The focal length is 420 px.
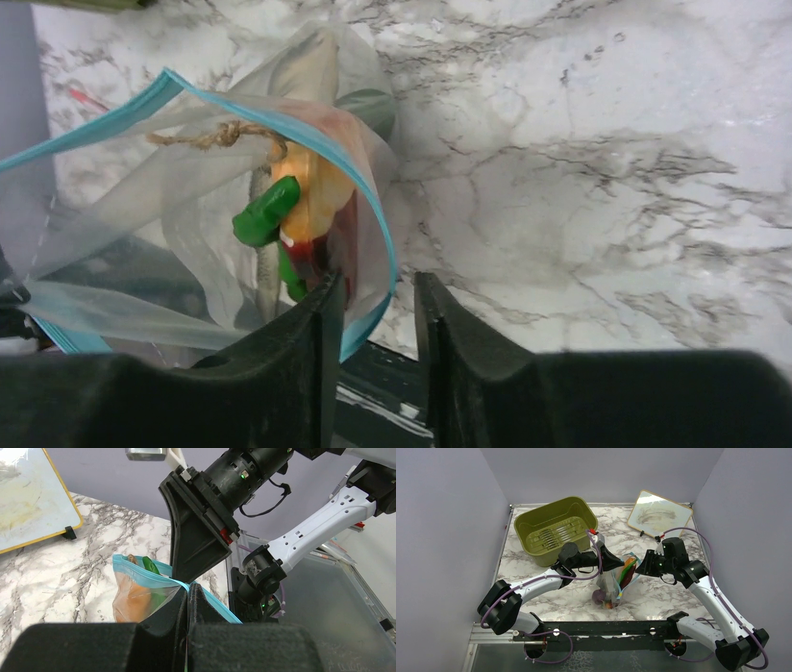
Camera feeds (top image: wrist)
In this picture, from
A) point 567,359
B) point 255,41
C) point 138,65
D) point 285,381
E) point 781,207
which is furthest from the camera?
point 138,65

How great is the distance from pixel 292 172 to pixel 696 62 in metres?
0.232

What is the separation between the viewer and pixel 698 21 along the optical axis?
0.227 meters

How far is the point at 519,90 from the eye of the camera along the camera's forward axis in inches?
11.06

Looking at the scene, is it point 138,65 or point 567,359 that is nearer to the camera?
point 567,359

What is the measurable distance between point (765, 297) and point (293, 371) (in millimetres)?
288

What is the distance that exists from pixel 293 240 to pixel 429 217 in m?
0.194

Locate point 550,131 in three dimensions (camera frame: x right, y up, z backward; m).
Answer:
(0.103, 0.062, -0.276)

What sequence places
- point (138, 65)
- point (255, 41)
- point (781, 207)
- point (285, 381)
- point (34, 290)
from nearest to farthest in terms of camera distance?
point (285, 381) → point (34, 290) → point (781, 207) → point (255, 41) → point (138, 65)

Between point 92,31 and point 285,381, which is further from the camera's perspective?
point 92,31

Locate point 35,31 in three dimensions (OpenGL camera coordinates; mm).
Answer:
(-517, 276, -601)

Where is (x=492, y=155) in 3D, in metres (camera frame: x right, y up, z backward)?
(0.070, 0.049, -0.299)

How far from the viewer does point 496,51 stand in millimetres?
282

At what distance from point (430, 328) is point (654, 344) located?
249 millimetres

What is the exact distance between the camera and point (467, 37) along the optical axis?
29.0 cm

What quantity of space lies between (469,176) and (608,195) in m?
0.094

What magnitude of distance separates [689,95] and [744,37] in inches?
1.37

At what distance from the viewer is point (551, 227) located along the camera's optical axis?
289 millimetres

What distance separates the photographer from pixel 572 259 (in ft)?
0.940

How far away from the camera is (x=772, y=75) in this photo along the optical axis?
0.216 metres

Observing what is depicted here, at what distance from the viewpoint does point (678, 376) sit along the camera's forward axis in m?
0.032

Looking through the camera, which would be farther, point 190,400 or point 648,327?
point 648,327

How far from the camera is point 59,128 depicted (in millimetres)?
602
